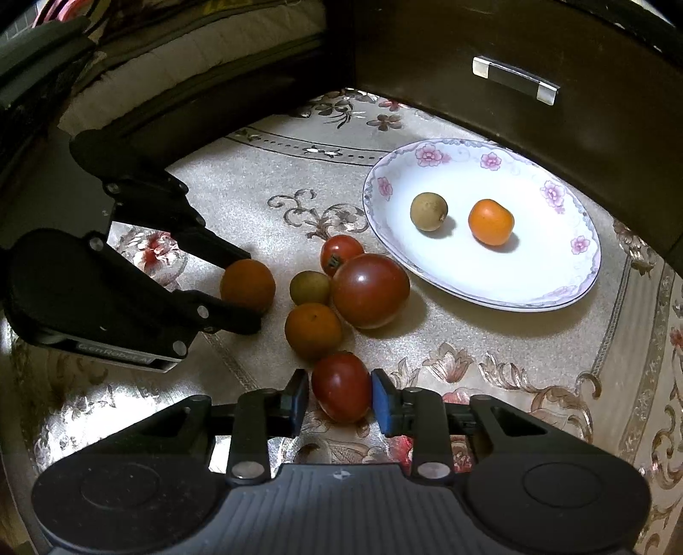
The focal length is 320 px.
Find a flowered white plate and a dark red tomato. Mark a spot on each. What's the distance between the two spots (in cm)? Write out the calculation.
Flowered white plate: at (546, 267), depth ≈ 19.1 cm
Dark red tomato: at (340, 380), depth ≈ 13.5 cm
Difference in the image plane ≈ 15.7 cm
Depth difference = 19.1 - 13.5 = 5.6 cm
Distance = √(difference in the image plane² + depth difference²) = √(15.7² + 5.6²) = 16.7 cm
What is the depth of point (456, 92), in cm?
28.1
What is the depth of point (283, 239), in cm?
22.8
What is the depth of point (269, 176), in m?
0.274
